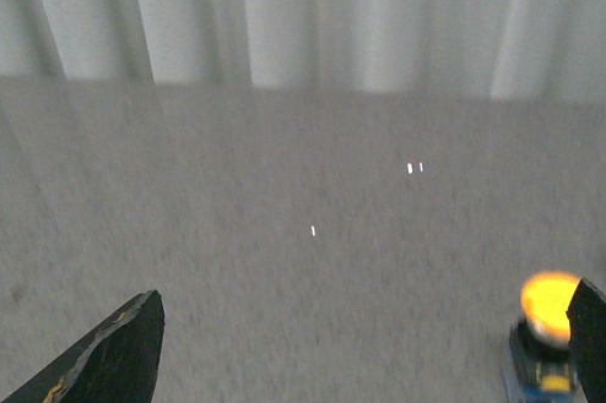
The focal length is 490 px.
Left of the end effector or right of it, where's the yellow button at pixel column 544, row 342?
right

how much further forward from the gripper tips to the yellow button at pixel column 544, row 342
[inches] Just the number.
3.9

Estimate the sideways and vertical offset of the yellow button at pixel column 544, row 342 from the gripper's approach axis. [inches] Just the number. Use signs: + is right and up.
(4.2, -4.5)

